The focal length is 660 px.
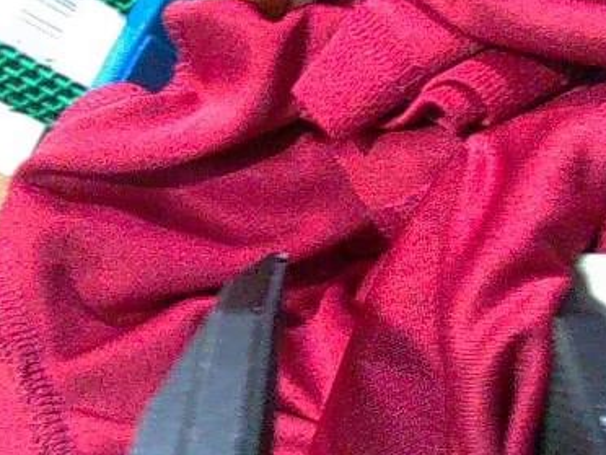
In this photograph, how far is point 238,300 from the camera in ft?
0.30

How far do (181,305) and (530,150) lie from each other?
0.07m

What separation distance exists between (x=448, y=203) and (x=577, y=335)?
0.03 m

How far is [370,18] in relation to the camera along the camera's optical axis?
0.369 ft

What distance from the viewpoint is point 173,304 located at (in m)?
0.12

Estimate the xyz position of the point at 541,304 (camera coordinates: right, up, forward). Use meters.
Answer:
(0.030, -0.010, 0.083)

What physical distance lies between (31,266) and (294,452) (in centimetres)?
5.9

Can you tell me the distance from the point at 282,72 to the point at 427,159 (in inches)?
1.29

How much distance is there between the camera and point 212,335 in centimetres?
8.5

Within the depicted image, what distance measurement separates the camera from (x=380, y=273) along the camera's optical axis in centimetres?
10.1

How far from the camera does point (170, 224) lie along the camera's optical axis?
12.7 centimetres

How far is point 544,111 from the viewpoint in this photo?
0.10 metres

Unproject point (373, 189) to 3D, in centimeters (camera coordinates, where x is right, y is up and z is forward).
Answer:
(1.2, 0.7, 11.4)

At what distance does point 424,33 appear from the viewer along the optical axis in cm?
10.7

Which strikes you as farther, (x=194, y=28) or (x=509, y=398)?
(x=194, y=28)

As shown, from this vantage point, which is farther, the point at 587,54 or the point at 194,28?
the point at 194,28

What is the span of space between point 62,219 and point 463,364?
0.265 ft

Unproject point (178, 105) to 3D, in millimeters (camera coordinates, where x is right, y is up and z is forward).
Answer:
(-24, 24, 129)

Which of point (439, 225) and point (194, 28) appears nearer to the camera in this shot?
point (439, 225)

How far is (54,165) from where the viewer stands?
124 millimetres
